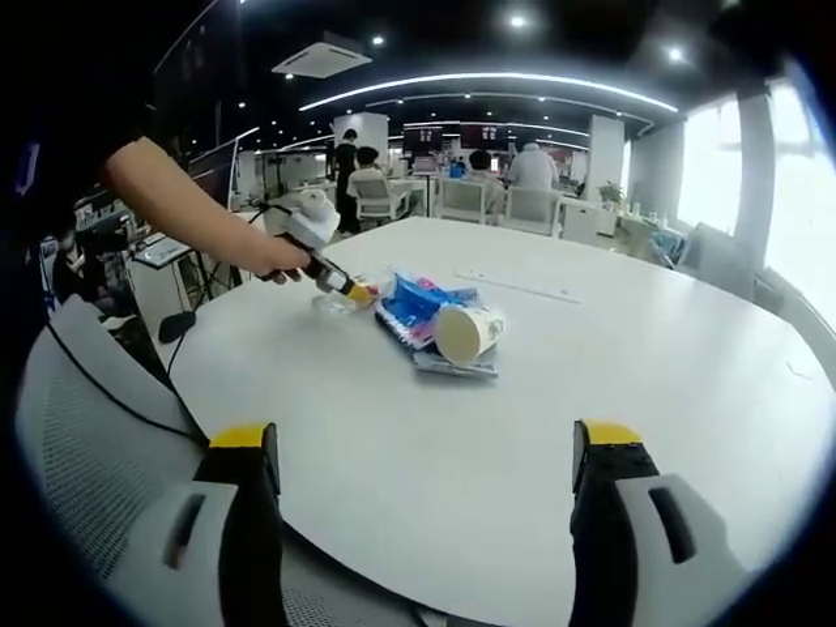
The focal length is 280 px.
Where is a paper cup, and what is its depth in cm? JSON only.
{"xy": [468, 332], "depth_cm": 31.7}
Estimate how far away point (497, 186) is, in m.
2.314
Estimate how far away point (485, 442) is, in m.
0.255
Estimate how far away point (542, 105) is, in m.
4.298
